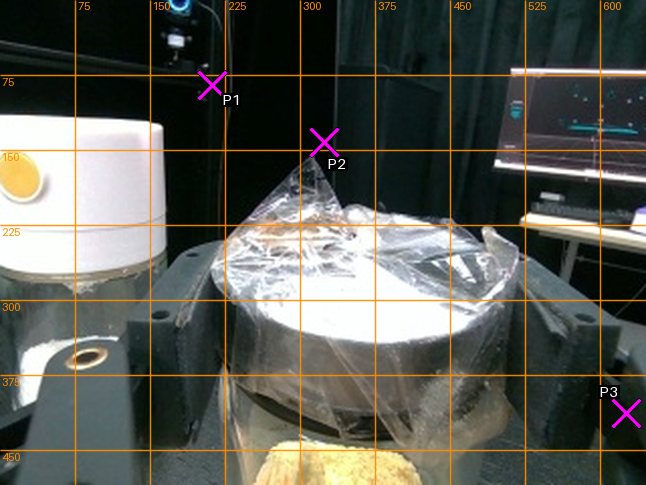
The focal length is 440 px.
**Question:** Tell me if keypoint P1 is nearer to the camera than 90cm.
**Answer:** Nope.

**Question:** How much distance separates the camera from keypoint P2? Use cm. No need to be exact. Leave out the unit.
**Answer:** 131

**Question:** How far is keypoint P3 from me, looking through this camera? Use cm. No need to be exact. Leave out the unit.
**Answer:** 6

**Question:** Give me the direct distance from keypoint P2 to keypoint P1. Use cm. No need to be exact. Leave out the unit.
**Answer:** 38

